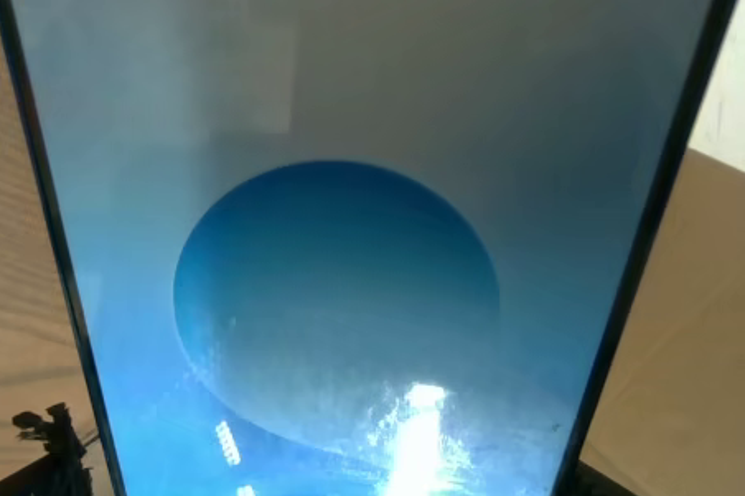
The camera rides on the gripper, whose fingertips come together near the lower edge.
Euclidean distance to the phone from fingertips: 0.056 m
